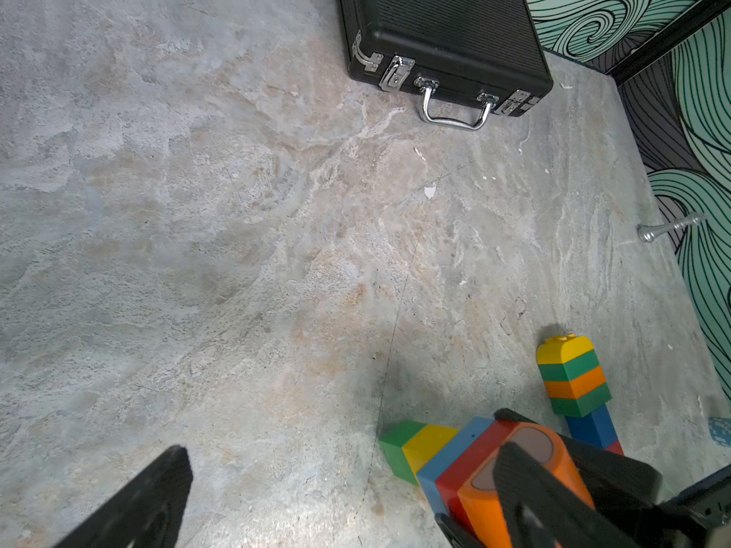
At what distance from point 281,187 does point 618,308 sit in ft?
1.726

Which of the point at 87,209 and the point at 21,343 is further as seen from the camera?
the point at 87,209

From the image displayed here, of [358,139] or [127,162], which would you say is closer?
[127,162]

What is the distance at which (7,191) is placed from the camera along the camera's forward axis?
0.678 ft

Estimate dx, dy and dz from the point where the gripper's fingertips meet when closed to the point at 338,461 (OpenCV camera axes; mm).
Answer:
(-17, 99, 167)

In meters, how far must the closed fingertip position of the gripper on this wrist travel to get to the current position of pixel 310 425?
0.183

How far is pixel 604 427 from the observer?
370mm

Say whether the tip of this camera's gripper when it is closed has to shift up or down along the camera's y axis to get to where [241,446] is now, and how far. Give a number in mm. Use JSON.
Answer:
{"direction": "down", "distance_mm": 74}

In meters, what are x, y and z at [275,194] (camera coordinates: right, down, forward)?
(-0.090, -0.073, 0.299)

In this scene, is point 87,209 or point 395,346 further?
point 395,346

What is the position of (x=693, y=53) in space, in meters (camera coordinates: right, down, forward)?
(0.636, -0.403, 0.660)

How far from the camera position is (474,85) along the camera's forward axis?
42.2cm

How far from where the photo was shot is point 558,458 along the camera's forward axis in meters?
0.159

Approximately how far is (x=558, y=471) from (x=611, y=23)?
33.47 inches

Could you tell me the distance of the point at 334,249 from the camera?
0.312 m

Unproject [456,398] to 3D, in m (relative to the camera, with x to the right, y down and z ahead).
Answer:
(0.095, 0.124, 0.330)

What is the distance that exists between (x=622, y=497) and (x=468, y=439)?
7.7cm

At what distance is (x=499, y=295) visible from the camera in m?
0.397

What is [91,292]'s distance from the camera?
21.3 cm

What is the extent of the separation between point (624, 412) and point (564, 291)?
0.171m

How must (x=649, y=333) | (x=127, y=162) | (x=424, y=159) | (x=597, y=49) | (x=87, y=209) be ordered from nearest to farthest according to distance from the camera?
(x=87, y=209), (x=127, y=162), (x=424, y=159), (x=649, y=333), (x=597, y=49)

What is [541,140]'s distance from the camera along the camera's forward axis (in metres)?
0.532

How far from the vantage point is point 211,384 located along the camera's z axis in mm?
234

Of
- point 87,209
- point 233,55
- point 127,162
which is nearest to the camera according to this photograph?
point 87,209

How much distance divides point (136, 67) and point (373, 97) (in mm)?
253

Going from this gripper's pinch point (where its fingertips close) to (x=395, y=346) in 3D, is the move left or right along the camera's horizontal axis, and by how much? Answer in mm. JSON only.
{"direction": "right", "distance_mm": 37}

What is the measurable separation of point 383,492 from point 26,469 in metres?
0.257
